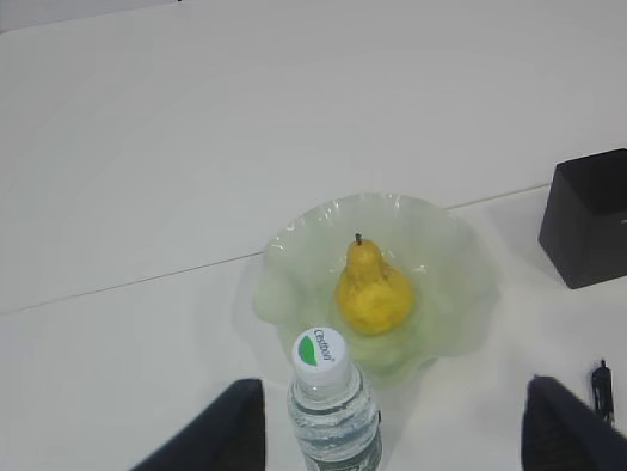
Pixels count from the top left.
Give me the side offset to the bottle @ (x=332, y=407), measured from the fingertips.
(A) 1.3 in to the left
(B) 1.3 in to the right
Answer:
A
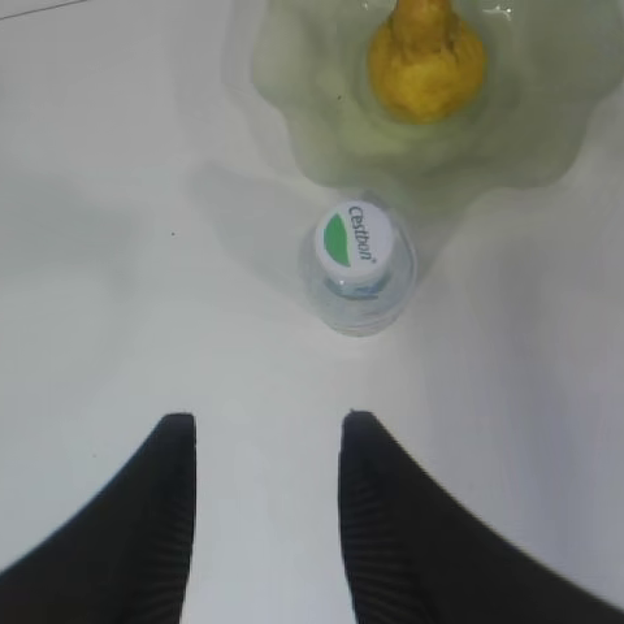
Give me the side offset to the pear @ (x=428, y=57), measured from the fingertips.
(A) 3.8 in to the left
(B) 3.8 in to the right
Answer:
B
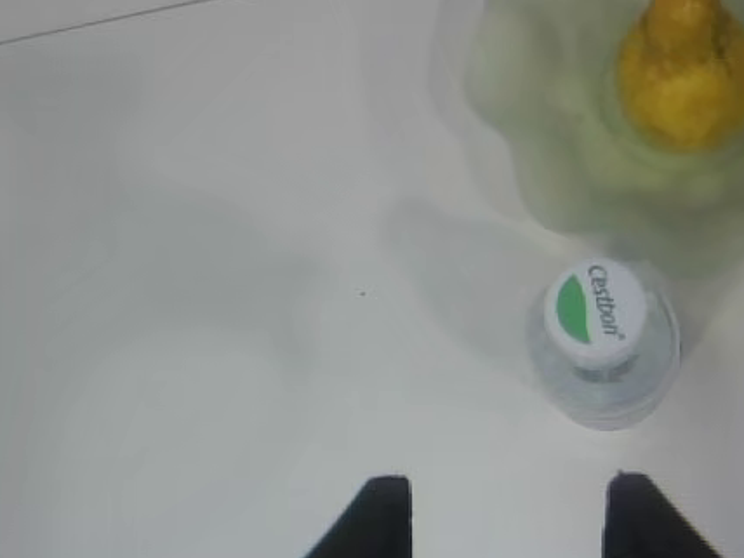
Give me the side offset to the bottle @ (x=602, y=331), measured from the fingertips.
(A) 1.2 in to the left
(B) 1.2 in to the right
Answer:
B
